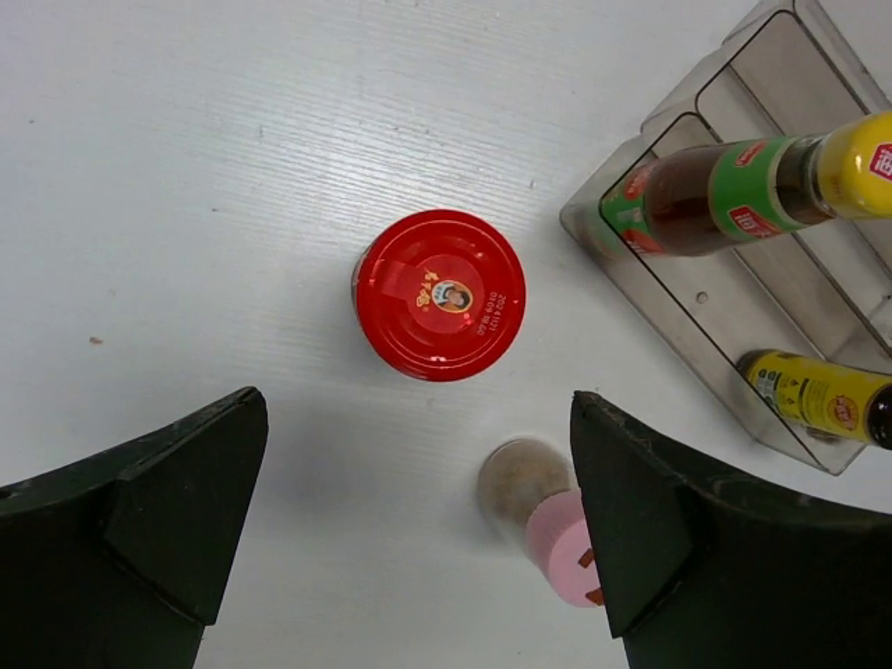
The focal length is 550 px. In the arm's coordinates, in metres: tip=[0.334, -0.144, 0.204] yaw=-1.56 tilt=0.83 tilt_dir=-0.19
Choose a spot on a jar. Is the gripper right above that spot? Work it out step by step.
Jar: at (438, 282)
Going straight down, the gripper lands at: (389, 372)
Error right in the image ≈ 0.018 m
Error up in the image ≈ 0.035 m
Image right, in the arm's axes = (cos(yaw), sin(yaw)) = (cos(-1.56), sin(-1.56)) = (0.011, -1.000)
Image up, in the arm's axes = (-sin(yaw), cos(yaw)) = (1.000, 0.011)
Move = error right * image right + error up * image up = 0.018 * (0.011, -1.000) + 0.035 * (1.000, 0.011) = (0.035, -0.018) m
New position = tip + move = (0.334, -0.144) + (0.035, -0.018) = (0.369, -0.162) m
Length of the move = sqrt(0.035^2 + (-0.018)^2) = 0.039 m
Lined up (within 0.02 m)? 0.039 >= 0.02, so no
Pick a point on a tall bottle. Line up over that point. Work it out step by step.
Tall bottle: at (698, 201)
Going straight down, the gripper lands at: (389, 372)
Error right in the image ≈ 0.134 m
Error up in the image ≈ 0.070 m
Image right, in the arm's axes = (cos(yaw), sin(yaw)) = (cos(-1.56), sin(-1.56)) = (0.011, -1.000)
Image up, in the arm's axes = (-sin(yaw), cos(yaw)) = (1.000, 0.011)
Move = error right * image right + error up * image up = 0.134 * (0.011, -1.000) + 0.070 * (1.000, 0.011) = (0.071, -0.133) m
New position = tip + move = (0.334, -0.144) + (0.071, -0.133) = (0.405, -0.277) m
Length of the move = sqrt(0.071^2 + (-0.133)^2) = 0.151 m
Lined up to begin with (within 0.02 m)? 0.151 >= 0.02, so no
